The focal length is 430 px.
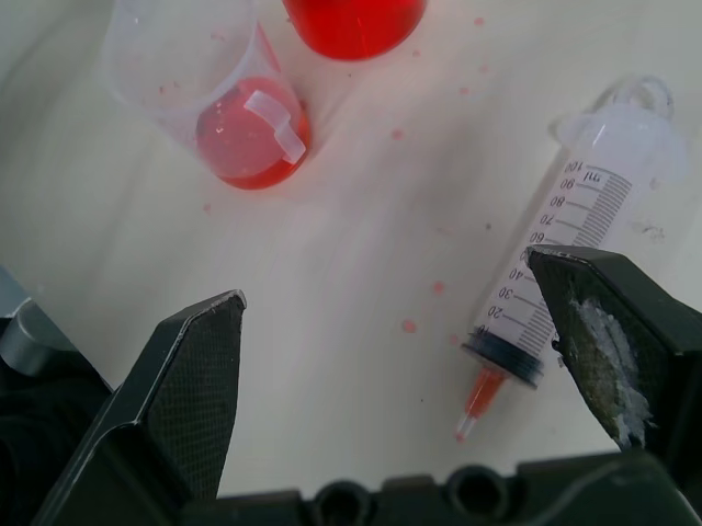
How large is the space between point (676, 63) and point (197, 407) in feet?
0.831

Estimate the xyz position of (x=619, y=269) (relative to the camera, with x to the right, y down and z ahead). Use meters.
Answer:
(0.048, 0.001, 0.075)

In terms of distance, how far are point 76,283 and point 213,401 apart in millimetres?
221

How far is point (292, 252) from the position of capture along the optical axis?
225 mm

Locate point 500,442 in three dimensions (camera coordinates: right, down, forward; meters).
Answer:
(0.065, 0.075, 0.180)

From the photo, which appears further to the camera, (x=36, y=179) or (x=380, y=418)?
(x=36, y=179)

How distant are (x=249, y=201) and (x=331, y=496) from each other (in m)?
0.198

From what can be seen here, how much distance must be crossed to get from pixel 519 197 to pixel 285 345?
0.134m

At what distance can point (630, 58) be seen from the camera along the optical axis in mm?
209

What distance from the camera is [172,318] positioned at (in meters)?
0.082

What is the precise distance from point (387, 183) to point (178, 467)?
0.598ft

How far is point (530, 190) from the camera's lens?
20.8 cm

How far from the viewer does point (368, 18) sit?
220 millimetres

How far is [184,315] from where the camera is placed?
0.275 ft

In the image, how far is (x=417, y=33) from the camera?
24.4cm

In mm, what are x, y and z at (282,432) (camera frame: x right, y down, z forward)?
(-29, 79, 202)

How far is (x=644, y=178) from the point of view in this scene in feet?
0.616

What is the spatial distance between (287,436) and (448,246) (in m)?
0.118

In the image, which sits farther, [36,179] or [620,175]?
[36,179]

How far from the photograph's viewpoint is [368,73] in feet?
0.798
